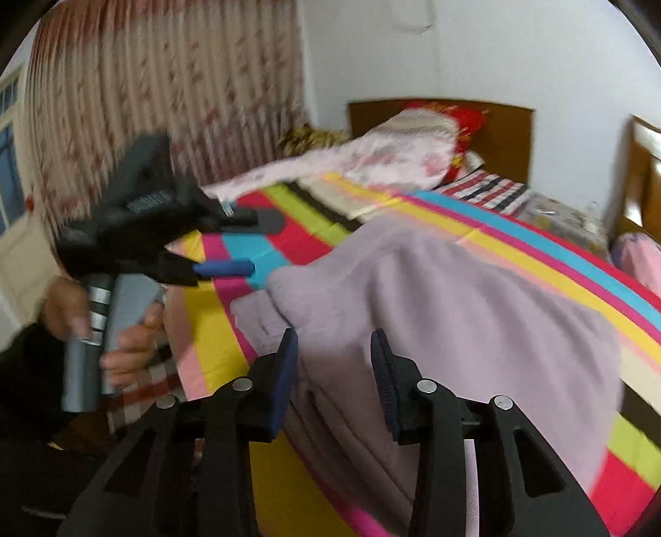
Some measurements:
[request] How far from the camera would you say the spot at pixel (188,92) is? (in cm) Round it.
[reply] approximately 142 centimetres
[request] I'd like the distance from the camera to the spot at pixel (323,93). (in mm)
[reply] approximately 2060 millimetres
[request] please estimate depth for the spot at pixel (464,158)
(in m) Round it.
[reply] approximately 1.17 metres
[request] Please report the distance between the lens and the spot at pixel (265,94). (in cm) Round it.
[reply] approximately 183 centimetres
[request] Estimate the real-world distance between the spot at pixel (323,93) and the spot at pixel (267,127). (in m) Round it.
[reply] approximately 0.65 metres
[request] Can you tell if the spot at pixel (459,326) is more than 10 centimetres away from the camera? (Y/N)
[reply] Y
